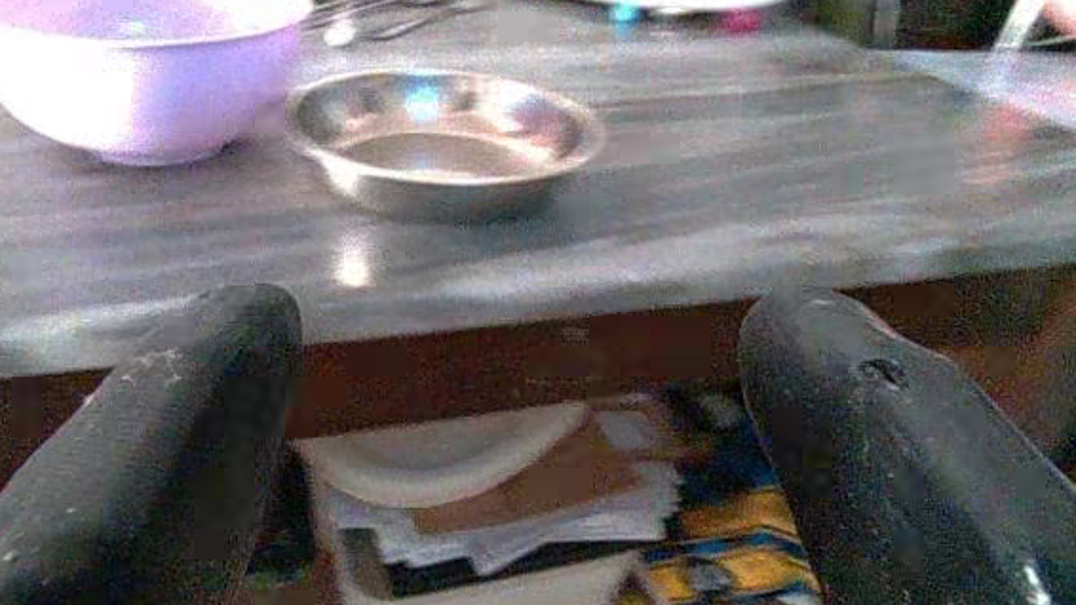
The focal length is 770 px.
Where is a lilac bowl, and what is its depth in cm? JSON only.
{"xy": [132, 65], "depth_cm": 27.8}
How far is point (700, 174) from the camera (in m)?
0.384
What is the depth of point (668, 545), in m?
0.906
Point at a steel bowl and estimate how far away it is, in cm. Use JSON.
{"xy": [422, 143], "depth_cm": 36.5}
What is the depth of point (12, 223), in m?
0.289
